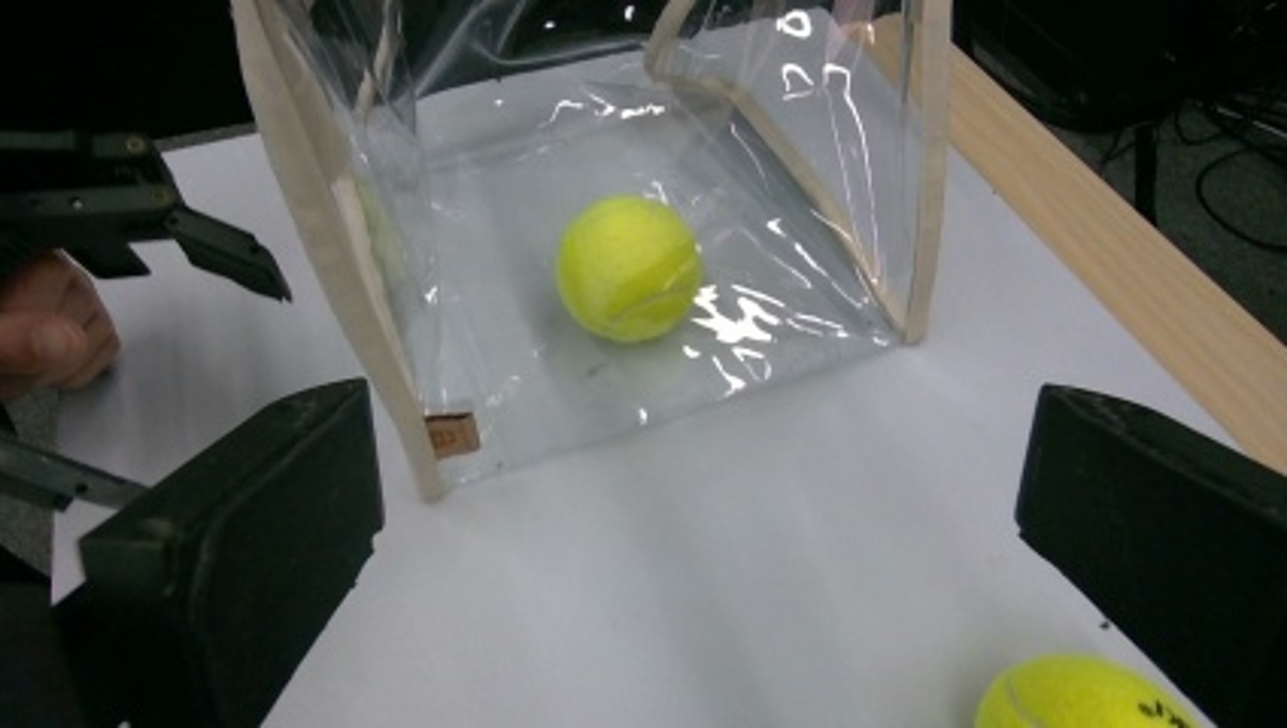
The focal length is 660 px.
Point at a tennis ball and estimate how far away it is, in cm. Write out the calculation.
Pixel: (626, 268)
Edges: (556, 269), (699, 269)
Span in pixels = 699 - 556 = 143 px
Real span ≈ 6.3 cm
Depth = focal length * real span / span in pixels = 660 * 6.3 / 143 = 29.1 cm
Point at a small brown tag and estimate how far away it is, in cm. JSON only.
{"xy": [453, 429], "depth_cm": 24.3}
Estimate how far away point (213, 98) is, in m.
1.133
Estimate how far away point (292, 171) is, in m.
0.149
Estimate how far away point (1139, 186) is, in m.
1.302
